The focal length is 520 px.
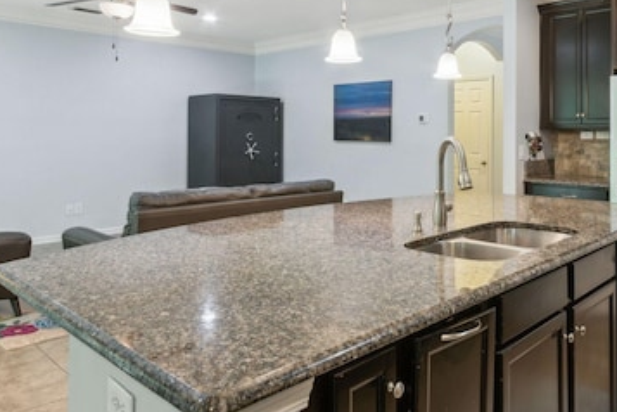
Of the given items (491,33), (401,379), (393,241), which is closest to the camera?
(401,379)

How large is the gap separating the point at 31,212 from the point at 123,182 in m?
1.01

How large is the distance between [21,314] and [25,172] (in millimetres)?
2676

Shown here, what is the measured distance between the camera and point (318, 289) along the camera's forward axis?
132 cm

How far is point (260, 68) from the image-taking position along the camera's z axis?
790 centimetres

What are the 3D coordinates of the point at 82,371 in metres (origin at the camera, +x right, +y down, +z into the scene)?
(-0.59, 0.43, 1.58)

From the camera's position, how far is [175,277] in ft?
4.88

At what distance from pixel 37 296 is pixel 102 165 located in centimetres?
577

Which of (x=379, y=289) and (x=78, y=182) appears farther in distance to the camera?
(x=78, y=182)

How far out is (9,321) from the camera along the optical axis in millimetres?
4041

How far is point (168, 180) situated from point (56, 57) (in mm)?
1968

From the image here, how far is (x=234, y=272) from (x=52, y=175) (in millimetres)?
5643

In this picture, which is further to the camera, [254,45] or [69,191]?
[254,45]

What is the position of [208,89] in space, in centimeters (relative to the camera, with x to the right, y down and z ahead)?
(-138, -168, 756)

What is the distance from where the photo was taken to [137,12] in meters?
2.25

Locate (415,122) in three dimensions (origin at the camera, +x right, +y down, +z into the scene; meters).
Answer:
(1.22, -0.95, 5.70)

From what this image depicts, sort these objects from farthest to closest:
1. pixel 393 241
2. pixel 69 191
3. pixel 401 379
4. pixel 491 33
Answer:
pixel 69 191 > pixel 491 33 > pixel 393 241 > pixel 401 379

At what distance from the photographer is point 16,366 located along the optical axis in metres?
3.32

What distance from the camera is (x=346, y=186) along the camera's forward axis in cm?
670

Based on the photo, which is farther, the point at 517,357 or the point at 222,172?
the point at 222,172

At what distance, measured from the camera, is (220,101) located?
690 cm

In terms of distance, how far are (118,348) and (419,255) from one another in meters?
0.89

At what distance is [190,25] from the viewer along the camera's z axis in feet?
21.7
